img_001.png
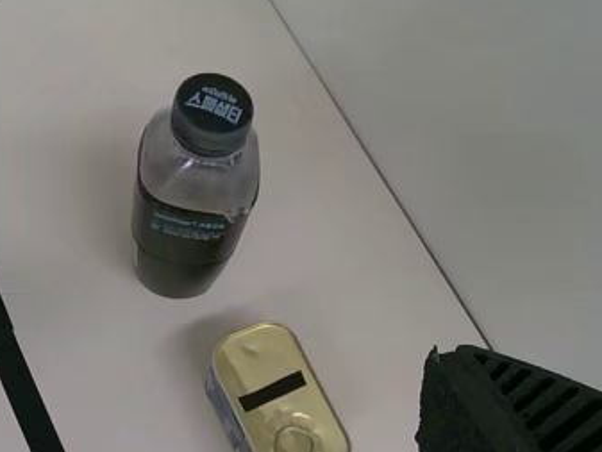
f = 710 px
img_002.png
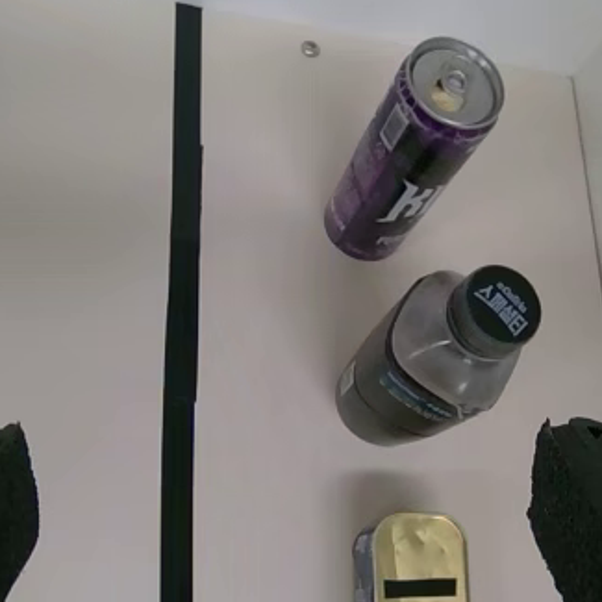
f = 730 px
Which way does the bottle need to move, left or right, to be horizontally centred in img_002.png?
Left.
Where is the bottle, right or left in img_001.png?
Left.
